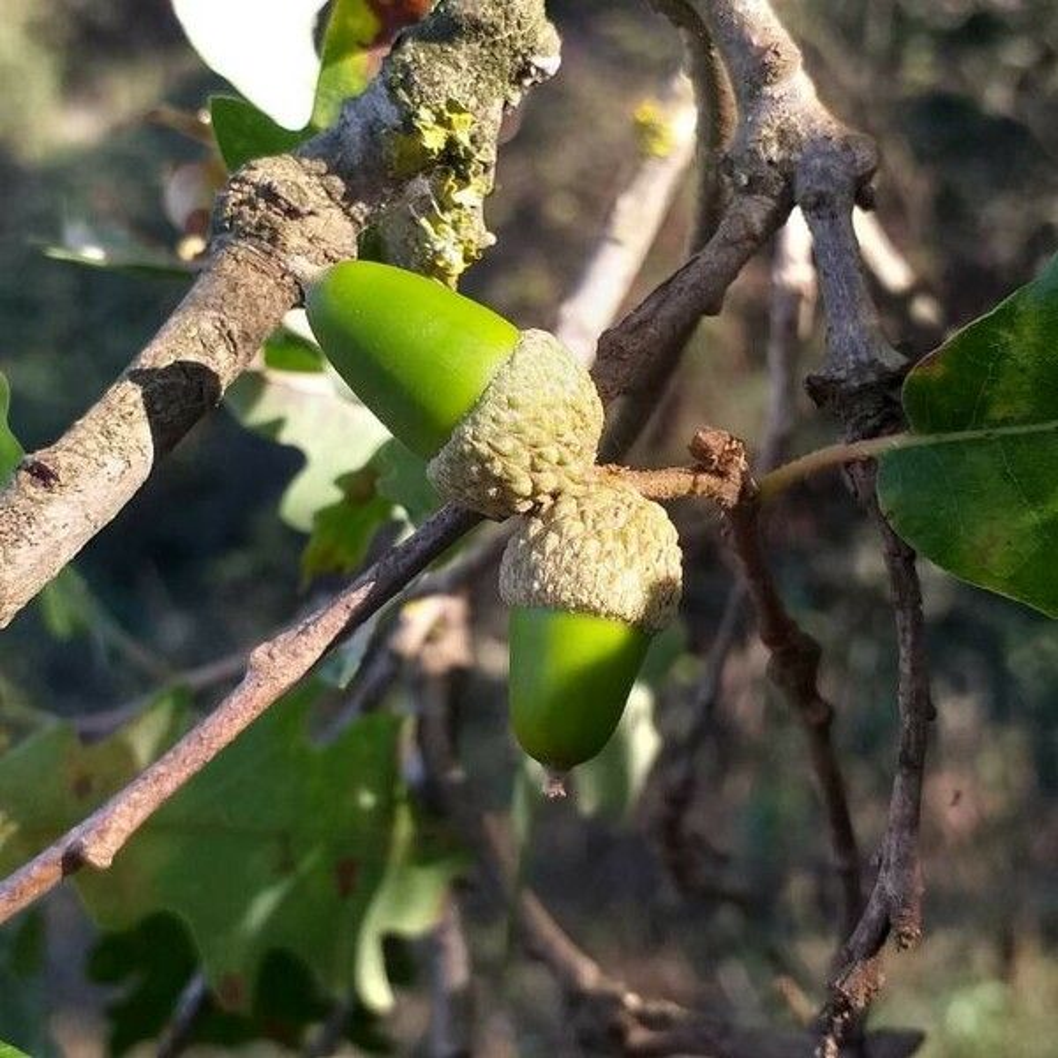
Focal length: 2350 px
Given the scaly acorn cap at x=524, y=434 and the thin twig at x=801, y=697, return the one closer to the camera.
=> Going with the scaly acorn cap.
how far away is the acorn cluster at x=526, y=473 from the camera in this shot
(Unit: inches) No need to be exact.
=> The camera is 8 in from the acorn cluster at x=526, y=473.
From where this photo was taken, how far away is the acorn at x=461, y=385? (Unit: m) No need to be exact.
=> Maybe 0.20 m.
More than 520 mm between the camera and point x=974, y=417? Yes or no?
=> no
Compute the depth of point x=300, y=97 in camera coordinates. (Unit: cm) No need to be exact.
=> About 29 cm.
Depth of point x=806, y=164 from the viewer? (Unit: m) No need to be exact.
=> Its depth is about 0.22 m.
